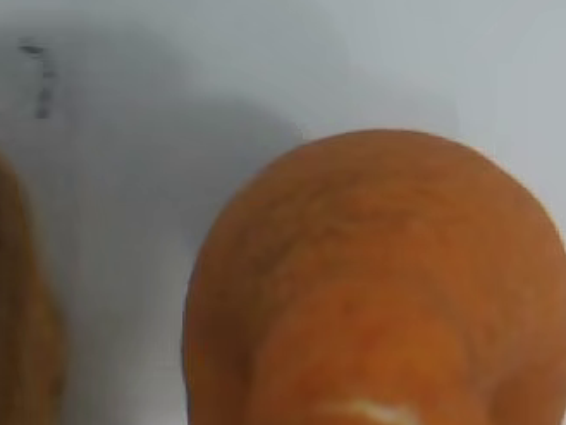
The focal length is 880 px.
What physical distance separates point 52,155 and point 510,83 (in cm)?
16.4

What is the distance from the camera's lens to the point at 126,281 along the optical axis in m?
0.31

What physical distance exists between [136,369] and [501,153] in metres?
0.14

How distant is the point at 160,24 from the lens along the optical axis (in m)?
0.33

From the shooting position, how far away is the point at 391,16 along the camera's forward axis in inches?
12.40

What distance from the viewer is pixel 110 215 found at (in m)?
0.32

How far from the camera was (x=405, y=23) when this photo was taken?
0.31 meters

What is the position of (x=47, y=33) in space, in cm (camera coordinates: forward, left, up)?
(33.8, 8.7, 6.6)

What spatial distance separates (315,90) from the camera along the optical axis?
0.31 m

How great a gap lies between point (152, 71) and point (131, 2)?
0.096ft

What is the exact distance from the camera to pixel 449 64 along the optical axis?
1.005ft

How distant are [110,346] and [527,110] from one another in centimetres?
16.3

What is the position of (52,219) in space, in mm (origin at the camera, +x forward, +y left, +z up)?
(319, 81, -3)

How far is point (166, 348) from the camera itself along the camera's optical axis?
299 millimetres

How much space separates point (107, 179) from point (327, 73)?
0.09 m

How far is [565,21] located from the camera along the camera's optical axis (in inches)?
11.91

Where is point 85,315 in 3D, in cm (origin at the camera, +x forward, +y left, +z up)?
(30.8, 6.7, -3.5)

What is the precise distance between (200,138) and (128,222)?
0.04 metres
